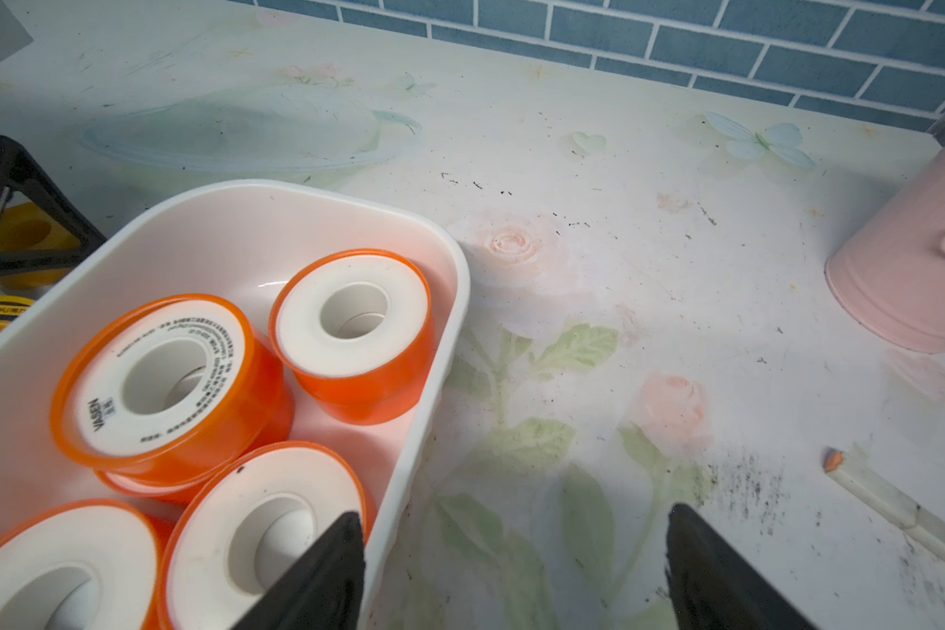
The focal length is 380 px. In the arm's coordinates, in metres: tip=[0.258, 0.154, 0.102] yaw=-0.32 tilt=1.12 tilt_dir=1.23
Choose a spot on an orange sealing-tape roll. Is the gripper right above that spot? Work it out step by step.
Orange sealing-tape roll: at (271, 502)
Where the gripper would land: (497, 566)
Gap right in the image ≈ -0.095 m
Gap up in the image ≈ 0.017 m
Image right, in the arm's axes = (cos(yaw), sin(yaw)) = (cos(-0.32), sin(-0.32)) = (0.949, -0.315)
Image up, in the arm's axes = (-sin(yaw), cos(yaw)) = (0.315, 0.949)
Move = gap right * image right + gap up * image up = -0.095 * (0.949, -0.315) + 0.017 * (0.315, 0.949) = (-0.085, 0.046) m
New position = tip + move = (0.258, 0.154) + (-0.085, 0.046) = (0.173, 0.200) m
Length of the move = sqrt((-0.085)^2 + 0.046^2) = 0.097 m
Lined up (within 0.02 m)? 0.097 >= 0.02, so no
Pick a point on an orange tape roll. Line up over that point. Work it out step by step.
Orange tape roll: at (352, 309)
Where the gripper would land: (497, 566)
Gap right in the image ≈ -0.080 m
Gap up in the image ≈ 0.102 m
Image right, in the arm's axes = (cos(yaw), sin(yaw)) = (cos(-0.32), sin(-0.32)) = (0.949, -0.315)
Image up, in the arm's axes = (-sin(yaw), cos(yaw)) = (0.315, 0.949)
Move = gap right * image right + gap up * image up = -0.080 * (0.949, -0.315) + 0.102 * (0.315, 0.949) = (-0.044, 0.122) m
New position = tip + move = (0.258, 0.154) + (-0.044, 0.122) = (0.214, 0.276) m
Length of the move = sqrt((-0.044)^2 + 0.122^2) = 0.130 m
Lined up already (within 0.02 m)? 0.130 >= 0.02, so no
